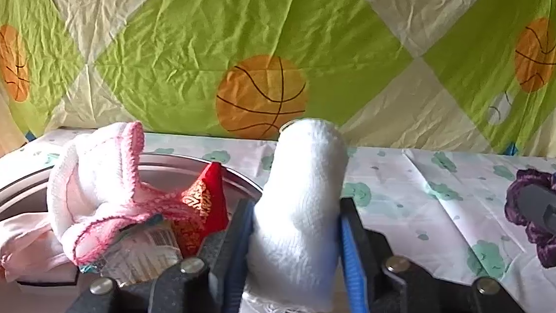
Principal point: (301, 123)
> position of the printed packet wrt camera, x right, y down, z forward, units inches?
(-3.5, 2.7, 6.1)
